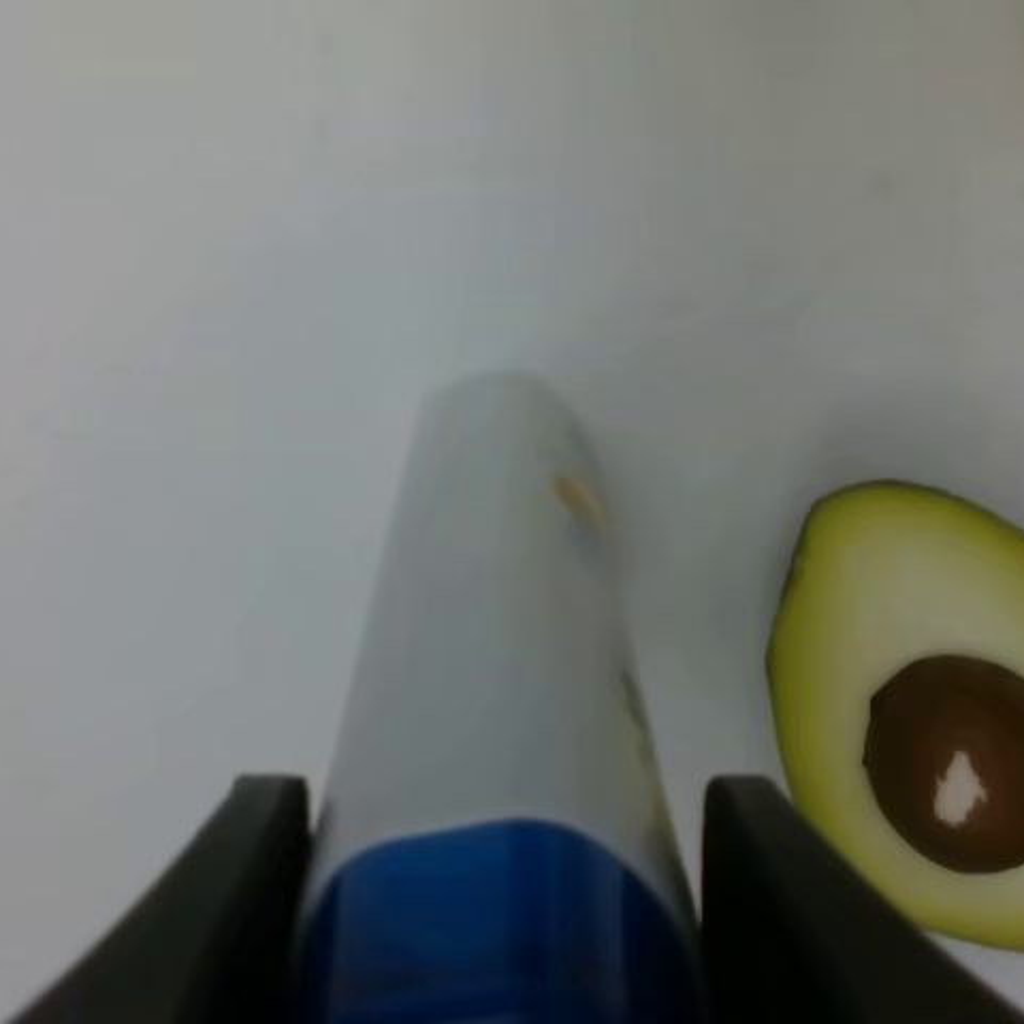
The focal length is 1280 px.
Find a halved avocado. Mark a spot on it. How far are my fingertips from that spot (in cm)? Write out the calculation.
Where the fingertips would meet: pixel (520, 850), depth ≈ 12.0 cm
Halved avocado: pixel (948, 717), depth ≈ 21.6 cm
Forward = object depth − fingertip depth = 21.6 − 12.0 = 9.6 cm
Right of the fingertips ≈ 7.5 cm
Down from the fingertips ≈ 0.2 cm
Straight-line distance = √(forward² + right² + down²) = √(9.6² + 7.5² + 0.2²) = 12.2 cm
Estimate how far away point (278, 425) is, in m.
0.245
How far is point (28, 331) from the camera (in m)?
0.236
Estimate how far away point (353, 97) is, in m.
0.225
